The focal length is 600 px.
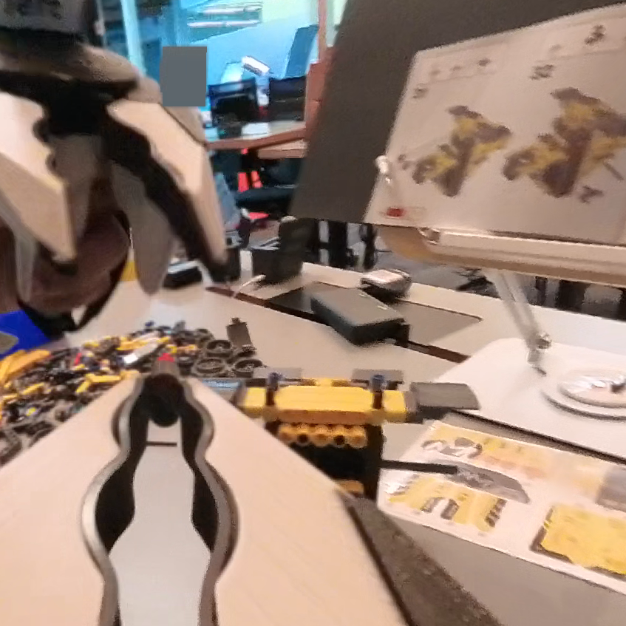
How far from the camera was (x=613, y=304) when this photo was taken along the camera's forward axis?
2678 millimetres

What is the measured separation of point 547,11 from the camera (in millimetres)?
473

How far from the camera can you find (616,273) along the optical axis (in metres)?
0.425

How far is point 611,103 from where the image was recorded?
434 mm

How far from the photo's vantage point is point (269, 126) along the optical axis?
3575 mm

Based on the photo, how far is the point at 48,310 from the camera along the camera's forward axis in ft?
0.884

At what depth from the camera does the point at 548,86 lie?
459mm

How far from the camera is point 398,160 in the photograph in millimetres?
535

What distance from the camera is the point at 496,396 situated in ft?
1.778
